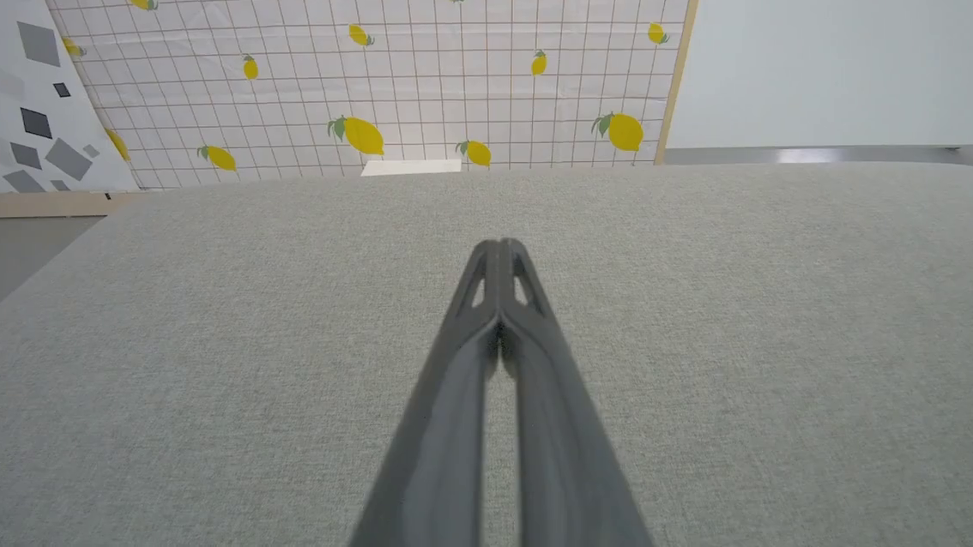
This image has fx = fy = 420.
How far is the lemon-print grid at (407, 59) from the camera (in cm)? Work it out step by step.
Actual size ≈ 126.4 cm
Edges: (75, 59), (674, 59)
Size in the image = 674 - 75 = 599 px
Depth = focal length × actual size / size in the image = 420 × 126.4 / 599 = 88.6 cm
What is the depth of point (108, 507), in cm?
18.6
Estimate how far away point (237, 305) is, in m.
0.293
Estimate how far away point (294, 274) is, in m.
0.318
